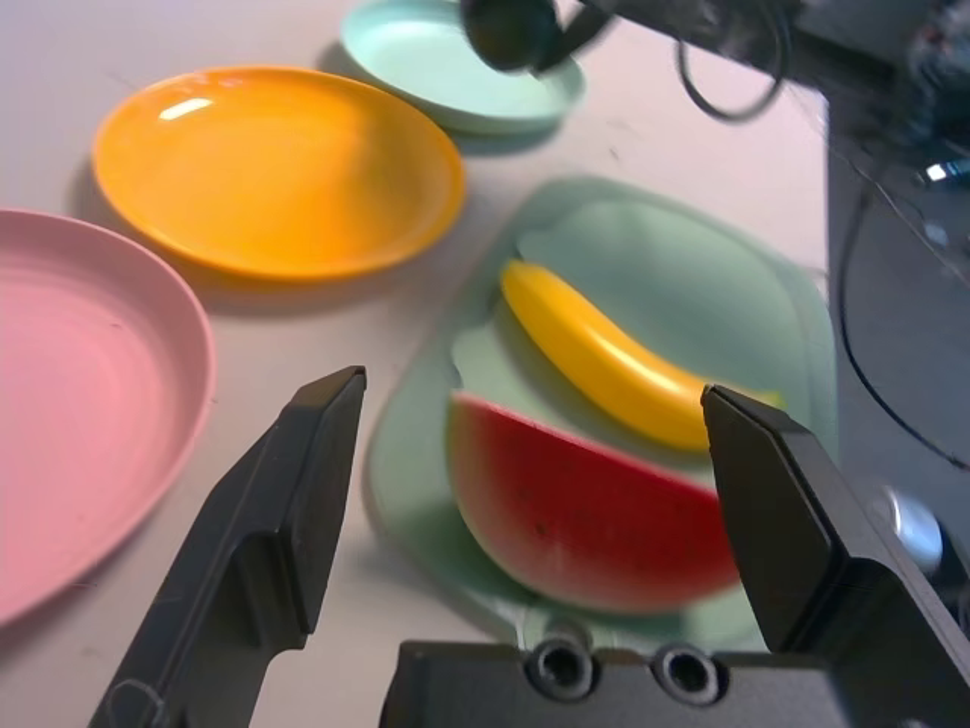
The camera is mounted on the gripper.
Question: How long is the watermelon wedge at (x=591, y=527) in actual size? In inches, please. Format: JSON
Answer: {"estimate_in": 4.2}

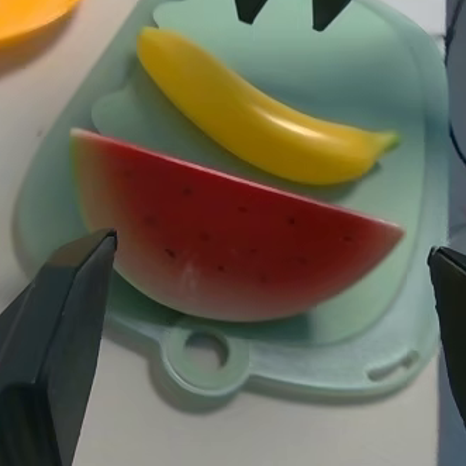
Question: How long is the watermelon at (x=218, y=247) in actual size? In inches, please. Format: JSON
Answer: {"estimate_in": 4.4}

